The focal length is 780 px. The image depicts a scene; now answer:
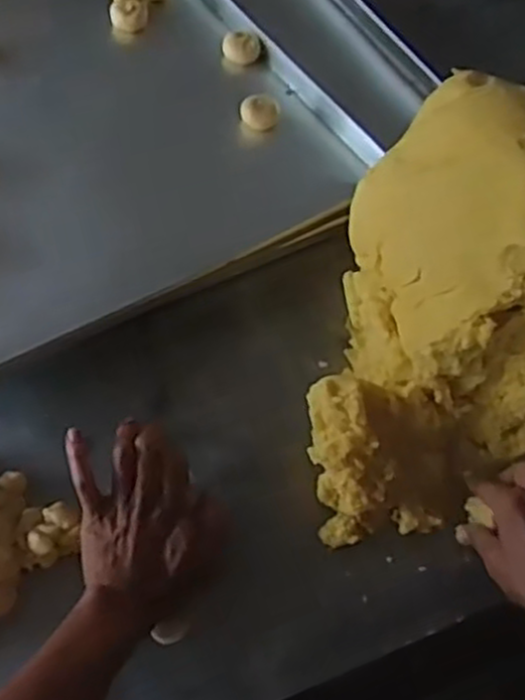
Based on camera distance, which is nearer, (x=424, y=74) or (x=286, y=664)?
(x=286, y=664)

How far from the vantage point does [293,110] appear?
84.0 centimetres

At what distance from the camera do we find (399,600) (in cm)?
58.8

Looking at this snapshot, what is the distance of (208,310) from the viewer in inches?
27.04

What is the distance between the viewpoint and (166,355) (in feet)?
2.219

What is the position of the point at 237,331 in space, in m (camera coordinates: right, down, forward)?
(-0.021, -0.016, 0.686)

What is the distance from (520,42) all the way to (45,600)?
0.902 m

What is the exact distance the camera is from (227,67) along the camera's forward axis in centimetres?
86.2

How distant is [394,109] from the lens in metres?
0.932

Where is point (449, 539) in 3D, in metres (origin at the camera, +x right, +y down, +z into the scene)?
(0.148, 0.150, 0.605)

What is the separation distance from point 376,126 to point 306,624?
63.8 centimetres

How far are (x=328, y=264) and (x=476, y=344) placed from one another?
19.7 centimetres

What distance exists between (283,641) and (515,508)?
198 millimetres

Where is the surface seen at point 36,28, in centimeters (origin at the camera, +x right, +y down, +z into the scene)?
(-24.3, -34.7, 86.0)

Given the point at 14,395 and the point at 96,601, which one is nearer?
the point at 96,601

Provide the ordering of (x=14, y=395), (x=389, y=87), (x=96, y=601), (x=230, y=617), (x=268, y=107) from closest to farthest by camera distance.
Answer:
(x=96, y=601), (x=230, y=617), (x=14, y=395), (x=268, y=107), (x=389, y=87)

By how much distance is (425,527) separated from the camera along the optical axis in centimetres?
60.3

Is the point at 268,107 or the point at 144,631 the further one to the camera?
the point at 268,107

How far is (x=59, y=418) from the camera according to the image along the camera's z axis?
2.140ft

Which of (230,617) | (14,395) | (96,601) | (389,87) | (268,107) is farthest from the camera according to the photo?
(389,87)

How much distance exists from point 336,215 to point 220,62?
0.975 feet

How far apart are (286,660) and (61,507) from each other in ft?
0.671

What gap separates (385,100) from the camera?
94.1cm
